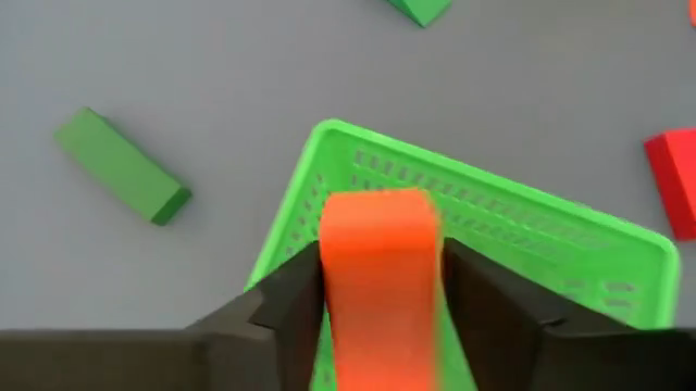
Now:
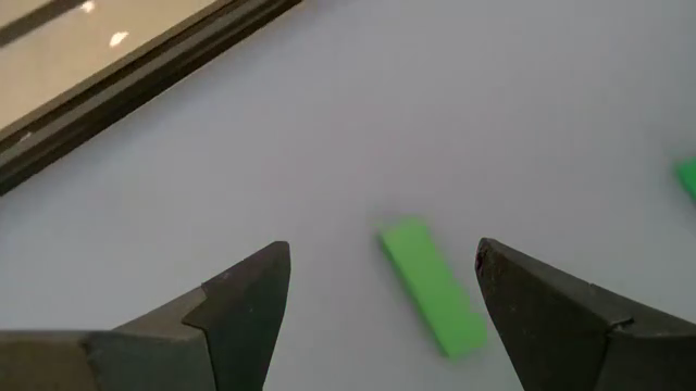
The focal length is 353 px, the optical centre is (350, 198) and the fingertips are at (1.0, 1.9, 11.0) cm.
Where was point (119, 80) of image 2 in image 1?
out of view
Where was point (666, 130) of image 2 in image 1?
out of view
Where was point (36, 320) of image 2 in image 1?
out of view
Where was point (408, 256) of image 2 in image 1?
[83, 148]
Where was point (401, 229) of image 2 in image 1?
[75, 124]
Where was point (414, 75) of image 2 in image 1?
out of view
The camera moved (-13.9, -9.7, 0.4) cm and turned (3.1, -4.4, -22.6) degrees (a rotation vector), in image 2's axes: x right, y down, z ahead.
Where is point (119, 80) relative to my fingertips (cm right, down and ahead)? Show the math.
Same point in image 1: out of view, so can't triangulate
Estimated depth ≈ 20.0 cm
Right of the camera ≈ -13.3 cm
Down from the camera ≈ -6.8 cm
From the fingertips = (right, down, depth) − fingertips = (-13.3, -6.8, 20.0) − (1.0, 1.9, 11.0) = (-14.3, -8.7, 9.0) cm
Would the fingertips close on that exact spot? no
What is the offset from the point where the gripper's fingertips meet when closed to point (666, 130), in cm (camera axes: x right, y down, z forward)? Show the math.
Same point in image 1: out of view, so can't triangulate
Estimated depth ≈ 23.5 cm
Right of the camera ≈ 21.3 cm
Down from the camera ≈ -4.6 cm
From the fingertips = (right, down, depth) − fingertips = (21.3, -4.6, 23.5) − (1.0, 1.9, 11.0) = (20.3, -6.5, 12.5) cm
Would the fingertips close on that exact spot? no
